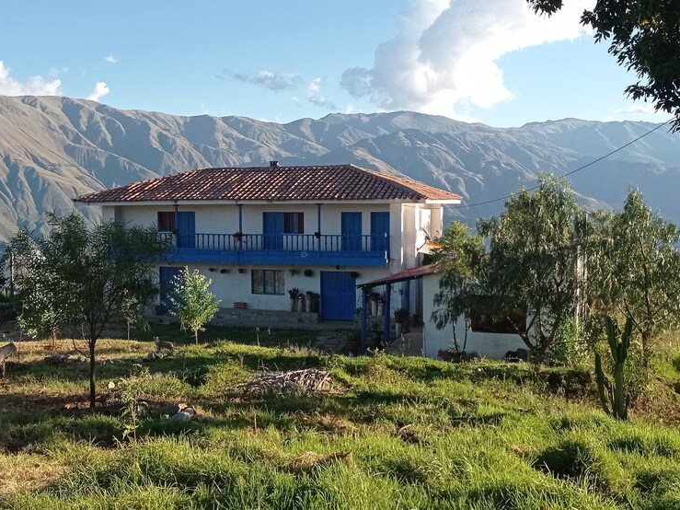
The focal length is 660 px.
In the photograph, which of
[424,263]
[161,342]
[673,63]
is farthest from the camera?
[424,263]

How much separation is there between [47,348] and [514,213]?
1353 cm

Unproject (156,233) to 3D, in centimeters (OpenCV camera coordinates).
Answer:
(-307, -36, 1108)

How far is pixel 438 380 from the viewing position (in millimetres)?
13031

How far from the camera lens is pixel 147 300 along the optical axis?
11100mm

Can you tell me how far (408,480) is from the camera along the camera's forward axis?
6.38m

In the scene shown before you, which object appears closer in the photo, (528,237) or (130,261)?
(130,261)

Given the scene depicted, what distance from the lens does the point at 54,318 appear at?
11151mm

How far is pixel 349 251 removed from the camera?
2641 cm

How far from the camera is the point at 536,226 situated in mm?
13469

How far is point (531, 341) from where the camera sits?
18119mm

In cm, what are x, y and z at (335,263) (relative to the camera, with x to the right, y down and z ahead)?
(-18, 35, 2642)

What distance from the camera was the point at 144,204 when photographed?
2953 centimetres

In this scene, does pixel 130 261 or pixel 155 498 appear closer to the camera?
pixel 155 498

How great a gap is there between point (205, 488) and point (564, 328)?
426 inches

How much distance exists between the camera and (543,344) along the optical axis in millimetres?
14668

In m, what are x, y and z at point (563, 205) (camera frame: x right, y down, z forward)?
(4.65, -1.02, 13.84)

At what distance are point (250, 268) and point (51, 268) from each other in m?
18.3

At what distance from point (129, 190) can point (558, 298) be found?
888 inches

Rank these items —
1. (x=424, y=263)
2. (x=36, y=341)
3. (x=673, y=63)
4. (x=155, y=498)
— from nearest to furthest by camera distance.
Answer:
(x=155, y=498) < (x=673, y=63) < (x=36, y=341) < (x=424, y=263)

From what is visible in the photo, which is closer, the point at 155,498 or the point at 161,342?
the point at 155,498

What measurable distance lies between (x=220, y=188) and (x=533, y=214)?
60.6ft

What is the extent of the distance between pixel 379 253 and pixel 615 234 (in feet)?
43.5
